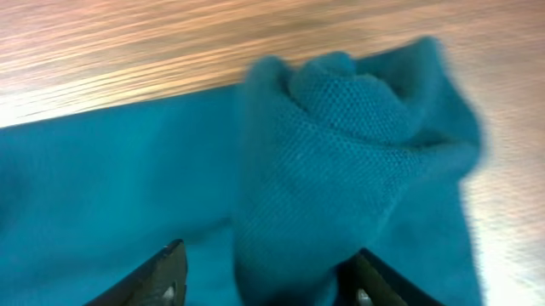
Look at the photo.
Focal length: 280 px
Say whether the spot at (184, 114) is located less than 10 inches from the camera that shot this. (Y/N) Y.
How far off is the spot at (184, 114) from the spot at (506, 50) in inches? 7 inches.
Which is nearer to the camera, would you say: the spot at (123, 282) or the spot at (48, 67)? The spot at (123, 282).
How far is the spot at (479, 138) away from the spot at (48, 67) in inches? 10 inches.
Can you tell how far the spot at (36, 107) is from the camera in inches? 6 inches.
dist the spot at (234, 80) to the spot at (123, 282) in inches? 5 inches.
Say the depth of the spot at (506, 50). I need it in inches. 6 inches.
Determine whether the spot at (234, 80) is positioned at a distance of less than 10 inches from the camera. (Y/N) Y.
